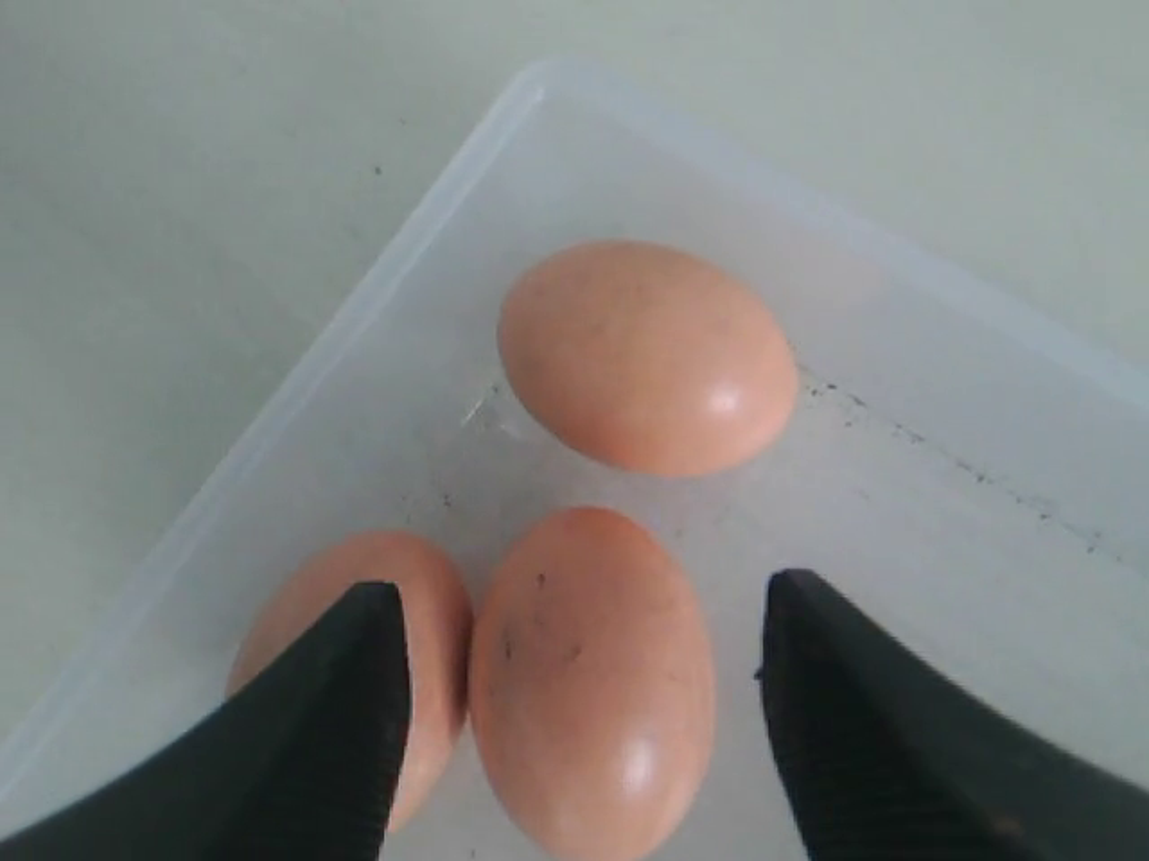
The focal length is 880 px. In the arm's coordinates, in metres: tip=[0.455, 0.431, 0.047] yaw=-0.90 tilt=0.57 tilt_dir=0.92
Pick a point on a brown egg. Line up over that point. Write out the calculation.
Brown egg: at (593, 671)
Where the gripper would land: (600, 633)
Offset right in the picture ≈ -0.001 m
Offset up in the picture ≈ -0.006 m
Picture right, in the arm's axes = (cos(yaw), sin(yaw)) = (cos(-0.90), sin(-0.90)) = (0.622, -0.783)
Picture up, in the arm's axes = (-sin(yaw), cos(yaw)) = (0.783, 0.622)
Move = offset right * picture right + offset up * picture up = -0.001 * (0.622, -0.783) + (-0.006) * (0.783, 0.622) = (-0.005, -0.003) m
Goal = tip + move = (0.455, 0.431) + (-0.005, -0.003) = (0.450, 0.428) m
Length of the move = sqrt((-0.005)^2 + (-0.003)^2) = 0.006 m
Lined up before the move (within 0.02 m)? 0.006 < 0.02, so yes
